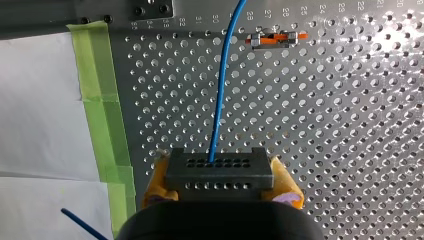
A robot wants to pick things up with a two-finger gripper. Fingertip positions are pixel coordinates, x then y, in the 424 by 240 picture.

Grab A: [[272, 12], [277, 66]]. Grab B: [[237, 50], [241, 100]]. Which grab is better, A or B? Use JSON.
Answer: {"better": "A", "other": "misses"}

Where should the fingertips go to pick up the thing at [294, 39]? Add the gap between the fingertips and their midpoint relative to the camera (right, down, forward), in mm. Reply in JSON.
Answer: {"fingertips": [[274, 17], [276, 61]], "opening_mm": 31, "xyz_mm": [47, -66, 227]}

